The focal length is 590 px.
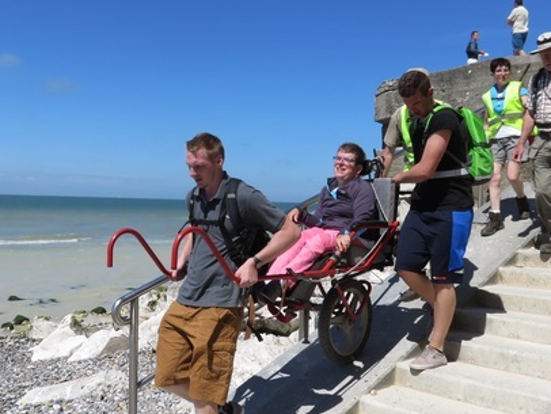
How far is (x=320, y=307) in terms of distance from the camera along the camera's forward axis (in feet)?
12.7

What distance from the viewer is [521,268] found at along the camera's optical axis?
15.4 feet

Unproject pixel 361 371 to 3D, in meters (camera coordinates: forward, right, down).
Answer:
(3.90, 0.55, 1.05)

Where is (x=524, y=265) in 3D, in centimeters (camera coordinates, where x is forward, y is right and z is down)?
(478, 195, 45)

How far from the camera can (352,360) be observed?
402 centimetres

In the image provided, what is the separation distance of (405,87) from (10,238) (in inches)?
1309

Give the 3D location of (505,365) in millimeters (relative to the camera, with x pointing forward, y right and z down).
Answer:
(3600, 1347, 929)

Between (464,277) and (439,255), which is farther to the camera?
(464,277)

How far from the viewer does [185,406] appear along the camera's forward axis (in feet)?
17.6

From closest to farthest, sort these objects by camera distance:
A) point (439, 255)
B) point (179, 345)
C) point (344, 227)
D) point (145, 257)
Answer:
1. point (179, 345)
2. point (439, 255)
3. point (344, 227)
4. point (145, 257)

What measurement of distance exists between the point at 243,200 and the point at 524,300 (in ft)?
7.42

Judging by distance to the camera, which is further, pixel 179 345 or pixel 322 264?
pixel 322 264

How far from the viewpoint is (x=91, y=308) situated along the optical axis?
14.2 meters

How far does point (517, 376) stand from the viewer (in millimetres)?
3495

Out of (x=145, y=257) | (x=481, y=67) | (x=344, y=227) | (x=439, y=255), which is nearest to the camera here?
(x=439, y=255)

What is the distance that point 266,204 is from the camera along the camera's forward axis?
9.76ft

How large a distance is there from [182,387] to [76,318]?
9170mm

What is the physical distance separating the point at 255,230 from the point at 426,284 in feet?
4.00

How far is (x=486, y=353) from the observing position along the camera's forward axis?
3682 mm

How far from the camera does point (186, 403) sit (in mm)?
5448

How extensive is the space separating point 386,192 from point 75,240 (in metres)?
30.3

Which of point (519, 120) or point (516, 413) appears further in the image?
point (519, 120)

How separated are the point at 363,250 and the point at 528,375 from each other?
47.3 inches
